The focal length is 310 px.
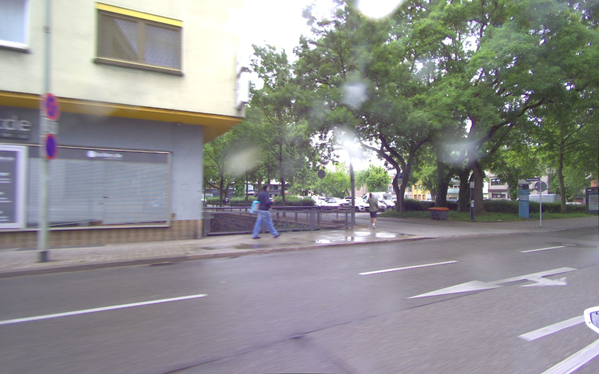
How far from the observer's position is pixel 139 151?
944 centimetres

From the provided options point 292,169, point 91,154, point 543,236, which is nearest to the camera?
point 91,154

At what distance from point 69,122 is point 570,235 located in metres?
18.3

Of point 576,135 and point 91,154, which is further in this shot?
point 576,135

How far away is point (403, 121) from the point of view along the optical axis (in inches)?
547

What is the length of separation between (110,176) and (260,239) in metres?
4.88

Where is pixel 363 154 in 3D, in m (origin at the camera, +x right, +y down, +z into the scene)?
(7.63, -4.08, 37.93)

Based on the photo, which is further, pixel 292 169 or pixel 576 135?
pixel 292 169

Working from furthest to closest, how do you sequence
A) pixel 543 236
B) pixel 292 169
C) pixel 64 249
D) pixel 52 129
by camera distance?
pixel 292 169 → pixel 543 236 → pixel 64 249 → pixel 52 129

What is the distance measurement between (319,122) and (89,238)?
8.95 metres

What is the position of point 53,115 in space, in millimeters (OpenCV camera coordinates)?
(-5623, -1613, 6956)

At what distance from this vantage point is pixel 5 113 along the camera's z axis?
26.9 feet

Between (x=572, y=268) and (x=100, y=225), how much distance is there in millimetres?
11876

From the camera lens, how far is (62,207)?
8.67 m

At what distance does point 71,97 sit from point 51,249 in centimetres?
382

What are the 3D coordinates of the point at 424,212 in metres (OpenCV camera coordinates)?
(9.84, 1.77, 24.70)

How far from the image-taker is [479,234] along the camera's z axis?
12.5 meters

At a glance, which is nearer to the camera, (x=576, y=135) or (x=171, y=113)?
(x=171, y=113)

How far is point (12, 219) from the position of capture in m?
8.20

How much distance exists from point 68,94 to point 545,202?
37713 mm

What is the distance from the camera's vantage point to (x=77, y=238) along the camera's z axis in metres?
8.84

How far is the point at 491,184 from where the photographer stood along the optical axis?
69.2 meters

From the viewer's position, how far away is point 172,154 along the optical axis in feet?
32.4
